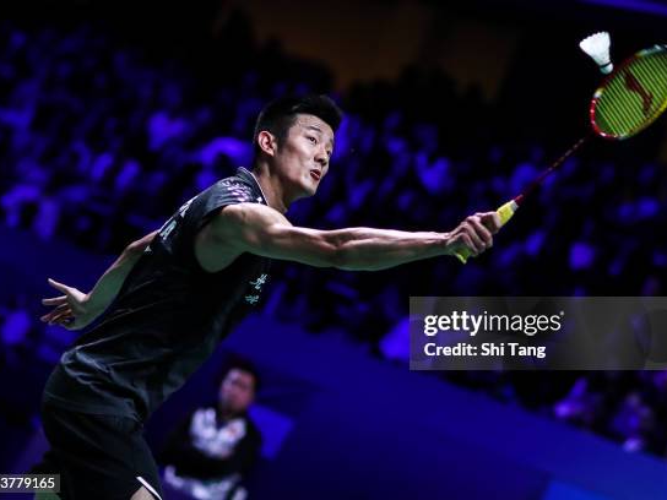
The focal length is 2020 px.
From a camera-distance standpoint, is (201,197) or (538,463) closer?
(201,197)

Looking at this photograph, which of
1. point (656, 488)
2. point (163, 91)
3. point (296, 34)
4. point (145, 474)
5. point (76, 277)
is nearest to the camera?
point (145, 474)

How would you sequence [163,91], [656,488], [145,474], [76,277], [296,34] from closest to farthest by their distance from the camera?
1. [145,474]
2. [656,488]
3. [76,277]
4. [163,91]
5. [296,34]

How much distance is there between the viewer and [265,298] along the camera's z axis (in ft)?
39.5

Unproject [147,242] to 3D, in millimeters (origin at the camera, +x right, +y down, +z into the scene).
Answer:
(-568, -24, 6186)

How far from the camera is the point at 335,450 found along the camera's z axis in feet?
33.7

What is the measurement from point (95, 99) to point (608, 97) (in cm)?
990

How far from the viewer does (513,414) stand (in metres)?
10.0

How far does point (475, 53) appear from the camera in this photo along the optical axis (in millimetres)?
23103

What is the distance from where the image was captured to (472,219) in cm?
459

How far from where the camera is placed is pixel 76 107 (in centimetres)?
1531

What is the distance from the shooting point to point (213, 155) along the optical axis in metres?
13.6

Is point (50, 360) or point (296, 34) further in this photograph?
point (296, 34)

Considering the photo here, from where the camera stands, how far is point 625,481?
9.64 metres

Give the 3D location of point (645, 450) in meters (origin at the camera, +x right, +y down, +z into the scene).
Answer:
(1.63, 1.05, 10.56)

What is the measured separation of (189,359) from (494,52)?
17858 mm

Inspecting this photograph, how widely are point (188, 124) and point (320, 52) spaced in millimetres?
9983

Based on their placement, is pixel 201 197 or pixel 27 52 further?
pixel 27 52

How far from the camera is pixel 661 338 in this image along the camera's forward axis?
10.9 meters

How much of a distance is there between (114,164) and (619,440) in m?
4.54

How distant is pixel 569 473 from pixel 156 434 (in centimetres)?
224

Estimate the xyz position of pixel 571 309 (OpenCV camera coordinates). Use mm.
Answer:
(1278, 319, 10831)

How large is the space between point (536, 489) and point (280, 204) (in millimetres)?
4253
